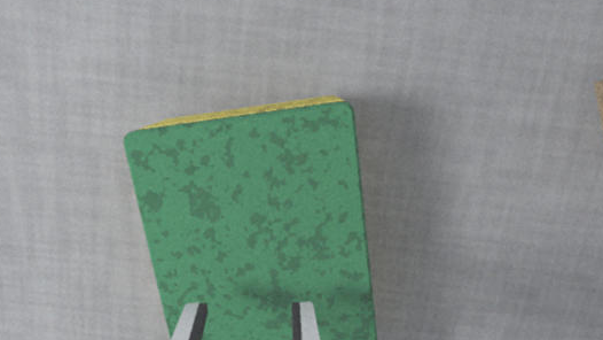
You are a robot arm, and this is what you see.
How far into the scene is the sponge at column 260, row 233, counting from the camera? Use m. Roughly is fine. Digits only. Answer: 0.13
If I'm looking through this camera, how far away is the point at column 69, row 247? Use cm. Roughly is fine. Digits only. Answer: 17
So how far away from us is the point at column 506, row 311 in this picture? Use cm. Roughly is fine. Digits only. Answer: 18
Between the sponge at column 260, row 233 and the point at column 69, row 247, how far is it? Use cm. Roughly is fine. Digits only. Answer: 10
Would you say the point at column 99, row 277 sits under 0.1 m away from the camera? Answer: no
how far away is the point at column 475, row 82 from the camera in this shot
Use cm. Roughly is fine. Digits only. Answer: 16
